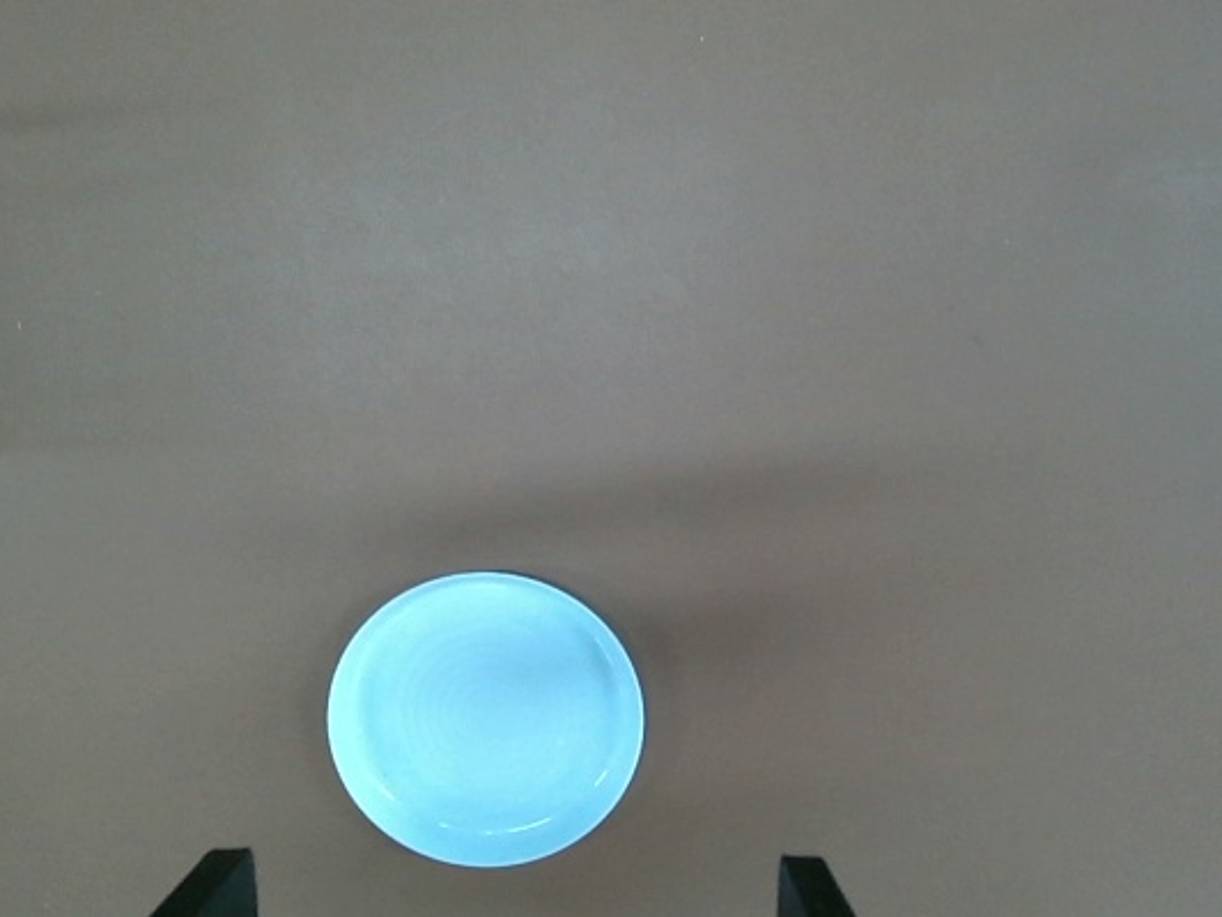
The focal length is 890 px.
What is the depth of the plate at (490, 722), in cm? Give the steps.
Real span ~ 18.7 cm
Opposite edges: (327, 720), (644, 720)
Span in the image = 644 - 327 = 317 px
Distance from the camera = focal length * real span / span in the image = 890 * 18.7 / 317 = 52.5 cm
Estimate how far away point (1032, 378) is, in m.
0.506
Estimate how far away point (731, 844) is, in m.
0.561
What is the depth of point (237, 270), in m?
0.482
